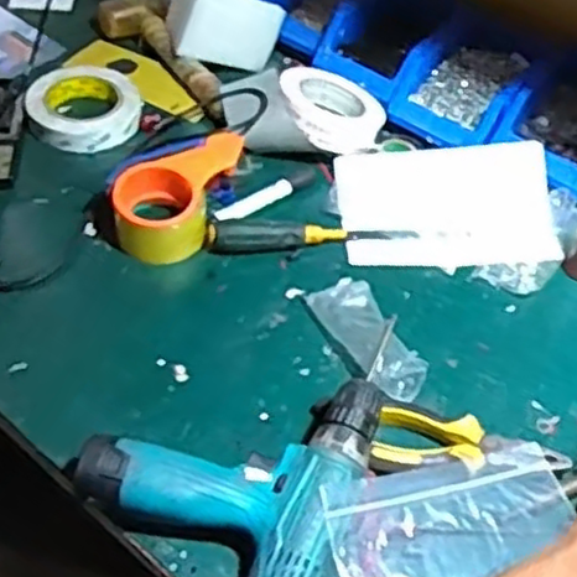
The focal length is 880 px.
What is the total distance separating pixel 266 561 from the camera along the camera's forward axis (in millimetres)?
591

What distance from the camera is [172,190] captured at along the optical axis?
0.854 metres

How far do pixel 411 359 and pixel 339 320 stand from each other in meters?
0.096

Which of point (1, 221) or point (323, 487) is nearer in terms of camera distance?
point (323, 487)

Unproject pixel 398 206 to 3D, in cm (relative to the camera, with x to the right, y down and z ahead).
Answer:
(11.1, -8.4, 89.3)

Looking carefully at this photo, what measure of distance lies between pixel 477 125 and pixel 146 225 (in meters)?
0.378

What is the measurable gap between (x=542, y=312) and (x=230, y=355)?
11.72 inches

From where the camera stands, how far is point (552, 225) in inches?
34.60

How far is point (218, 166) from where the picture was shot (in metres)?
0.876

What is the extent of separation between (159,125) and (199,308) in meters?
0.269

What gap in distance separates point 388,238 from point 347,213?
0.050 meters

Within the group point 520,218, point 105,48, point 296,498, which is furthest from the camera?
point 105,48

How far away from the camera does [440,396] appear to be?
75.5cm

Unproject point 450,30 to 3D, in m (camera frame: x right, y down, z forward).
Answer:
(0.186, -0.298, 1.014)

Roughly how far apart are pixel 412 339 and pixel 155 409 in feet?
0.776

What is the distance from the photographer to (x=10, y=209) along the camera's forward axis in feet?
2.940

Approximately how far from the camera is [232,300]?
2.643ft

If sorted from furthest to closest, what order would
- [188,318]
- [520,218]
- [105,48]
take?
[105,48] > [520,218] > [188,318]

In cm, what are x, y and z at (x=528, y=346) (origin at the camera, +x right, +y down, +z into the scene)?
(21.7, 5.2, 80.1)

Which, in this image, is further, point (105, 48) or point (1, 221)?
point (105, 48)

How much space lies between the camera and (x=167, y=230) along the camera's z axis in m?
0.820

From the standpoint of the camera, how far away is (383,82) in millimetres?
998

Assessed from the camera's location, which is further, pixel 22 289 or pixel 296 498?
pixel 22 289
